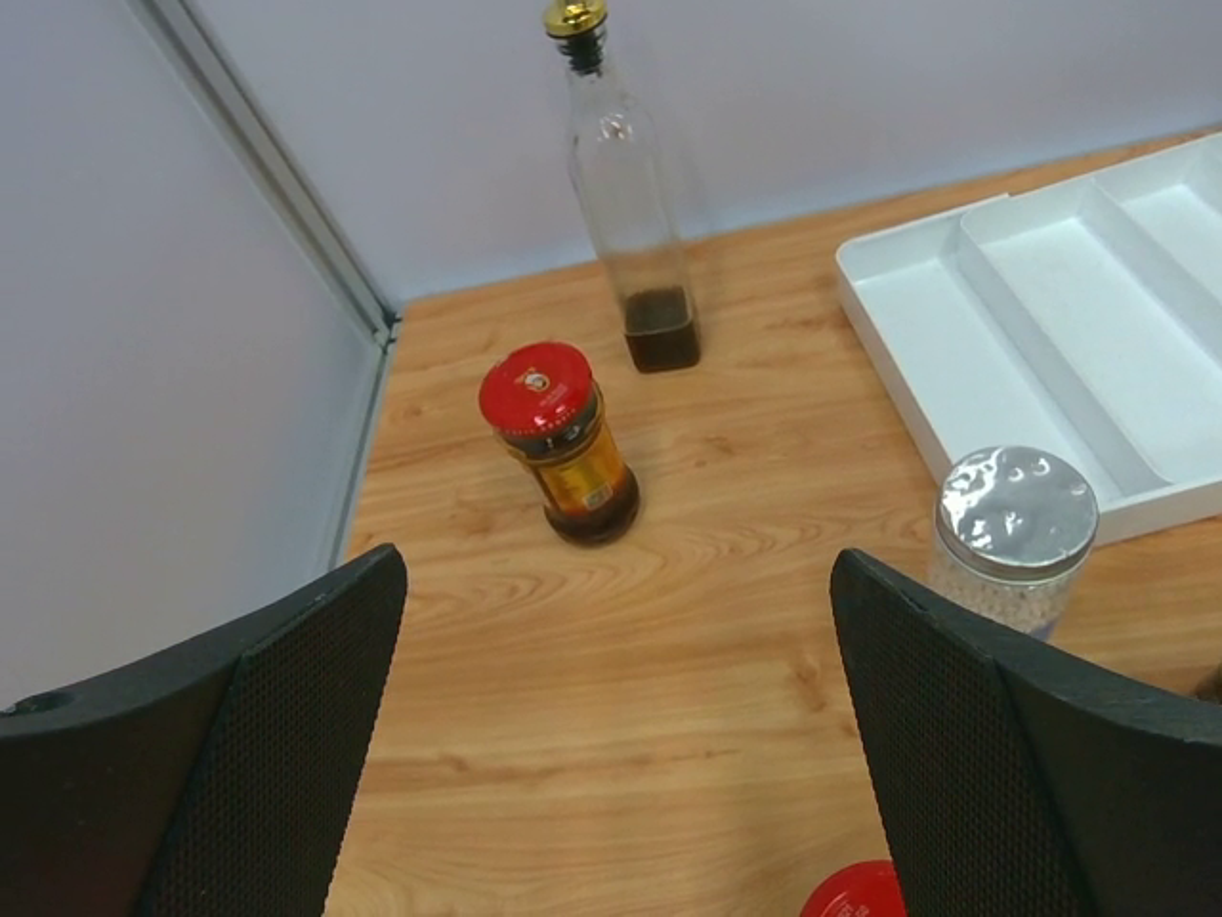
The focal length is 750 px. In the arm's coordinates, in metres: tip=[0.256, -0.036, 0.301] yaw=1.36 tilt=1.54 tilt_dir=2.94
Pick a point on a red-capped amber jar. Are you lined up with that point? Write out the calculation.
Red-capped amber jar: pixel (541, 400)
Going straight down, the gripper lands at: (773, 861)
Gap right in the picture ≈ -0.086 m
Gap up in the picture ≈ 0.206 m
Picture right, in the arm's axes = (cos(yaw), sin(yaw)) = (cos(1.36), sin(1.36)) = (0.209, 0.978)
Picture up, in the arm's axes = (-sin(yaw), cos(yaw)) = (-0.978, 0.209)
Move = gap right × picture right + gap up × picture up = -0.086 × (0.209, 0.978) + 0.206 × (-0.978, 0.209) = (-0.219, -0.041) m
Goal = tip + move = (0.256, -0.036) + (-0.219, -0.041) = (0.037, -0.077) m
Distance to move = √((-0.219)² + (-0.041)²) = 0.223 m
Lined up (within 0.02 m)? 0.223 ≥ 0.02, so no
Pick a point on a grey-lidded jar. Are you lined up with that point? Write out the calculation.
Grey-lidded jar: pixel (1016, 516)
Going straight down, the gripper lands at: (773, 861)
Gap right in the picture ≈ 0.120 m
Gap up in the picture ≈ 0.086 m
Picture right, in the arm's axes = (cos(yaw), sin(yaw)) = (cos(1.36), sin(1.36)) = (0.209, 0.978)
Picture up, in the arm's axes = (-sin(yaw), cos(yaw)) = (-0.978, 0.209)
Move = gap right × picture right + gap up × picture up = 0.120 × (0.209, 0.978) + 0.086 × (-0.978, 0.209) = (-0.059, 0.135) m
Goal = tip + move = (0.256, -0.036) + (-0.059, 0.135) = (0.197, 0.099) m
Distance to move = √((-0.059)² + 0.135²) = 0.147 m
Lined up (within 0.02 m)? 0.147 ≥ 0.02, so no
